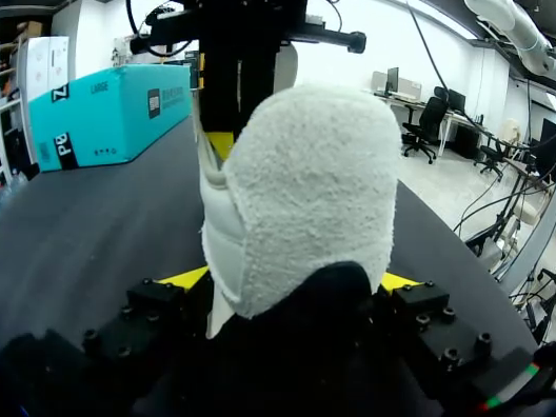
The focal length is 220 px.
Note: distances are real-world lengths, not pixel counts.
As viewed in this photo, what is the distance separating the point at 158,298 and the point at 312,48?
3.33 metres

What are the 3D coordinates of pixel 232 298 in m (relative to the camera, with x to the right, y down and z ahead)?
(-0.017, 0.033, 0.075)

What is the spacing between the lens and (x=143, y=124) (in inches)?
12.93

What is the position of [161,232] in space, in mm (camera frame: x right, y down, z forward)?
(-100, 22, 172)

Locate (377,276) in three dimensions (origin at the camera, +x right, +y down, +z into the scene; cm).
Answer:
(3.4, 2.4, 7.0)

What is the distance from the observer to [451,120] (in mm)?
2563

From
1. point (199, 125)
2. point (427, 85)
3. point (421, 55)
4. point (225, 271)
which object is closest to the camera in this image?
point (225, 271)

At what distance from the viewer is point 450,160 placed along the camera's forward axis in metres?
2.81

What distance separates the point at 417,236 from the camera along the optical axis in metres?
0.18

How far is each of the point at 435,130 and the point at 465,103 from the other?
5.538 feet

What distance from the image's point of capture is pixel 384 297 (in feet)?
0.25

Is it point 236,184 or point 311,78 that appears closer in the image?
point 236,184

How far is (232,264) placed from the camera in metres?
0.07

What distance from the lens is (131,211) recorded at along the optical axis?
0.19 m

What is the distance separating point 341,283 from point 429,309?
0.121 feet

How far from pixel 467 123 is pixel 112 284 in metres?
4.42

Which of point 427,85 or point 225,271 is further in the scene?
point 427,85

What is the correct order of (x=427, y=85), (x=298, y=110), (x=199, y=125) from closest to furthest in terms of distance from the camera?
(x=298, y=110), (x=199, y=125), (x=427, y=85)

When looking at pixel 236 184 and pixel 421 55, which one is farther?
pixel 421 55

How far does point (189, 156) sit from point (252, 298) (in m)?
0.30

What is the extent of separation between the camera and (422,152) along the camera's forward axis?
2.90m

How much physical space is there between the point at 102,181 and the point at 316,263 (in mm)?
322

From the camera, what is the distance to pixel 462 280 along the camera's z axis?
5.11 inches
